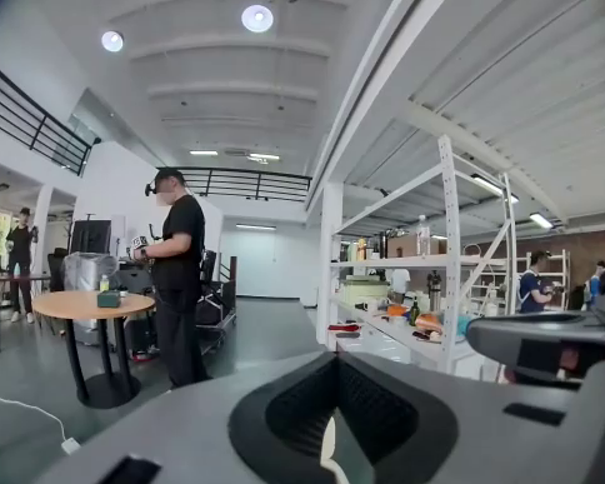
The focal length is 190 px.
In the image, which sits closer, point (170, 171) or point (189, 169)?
point (170, 171)

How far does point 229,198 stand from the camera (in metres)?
4.64

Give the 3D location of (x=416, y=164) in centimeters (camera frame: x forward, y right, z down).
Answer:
(214.8, 147.6, -107.1)

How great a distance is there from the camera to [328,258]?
7.969 ft

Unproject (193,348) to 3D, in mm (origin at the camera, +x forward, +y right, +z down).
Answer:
(1255, -865, 785)

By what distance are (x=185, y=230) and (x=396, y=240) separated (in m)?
1.29

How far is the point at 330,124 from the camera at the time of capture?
14.210 feet

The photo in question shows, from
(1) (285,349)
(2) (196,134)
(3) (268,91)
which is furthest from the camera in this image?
(2) (196,134)

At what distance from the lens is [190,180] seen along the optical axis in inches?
184.07

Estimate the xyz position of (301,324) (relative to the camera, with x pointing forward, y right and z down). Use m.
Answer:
(3.175, -0.039, 1.460)

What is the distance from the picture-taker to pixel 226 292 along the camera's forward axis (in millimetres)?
2599

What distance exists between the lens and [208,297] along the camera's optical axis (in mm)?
2340

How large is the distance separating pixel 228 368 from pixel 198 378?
0.42 metres

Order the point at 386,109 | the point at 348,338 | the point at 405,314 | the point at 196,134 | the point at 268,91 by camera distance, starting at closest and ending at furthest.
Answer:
the point at 405,314 → the point at 386,109 → the point at 348,338 → the point at 268,91 → the point at 196,134

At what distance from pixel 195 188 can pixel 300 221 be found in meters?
2.99

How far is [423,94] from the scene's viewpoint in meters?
1.16

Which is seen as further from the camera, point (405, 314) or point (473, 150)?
point (473, 150)

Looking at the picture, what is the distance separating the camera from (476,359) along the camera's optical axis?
2.311ft

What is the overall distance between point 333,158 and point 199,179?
4.17 meters

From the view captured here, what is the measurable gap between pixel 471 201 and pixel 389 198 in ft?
1.86

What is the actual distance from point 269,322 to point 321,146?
4.92 metres

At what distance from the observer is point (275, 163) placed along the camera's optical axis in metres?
7.15

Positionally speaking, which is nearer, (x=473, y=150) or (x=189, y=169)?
(x=473, y=150)
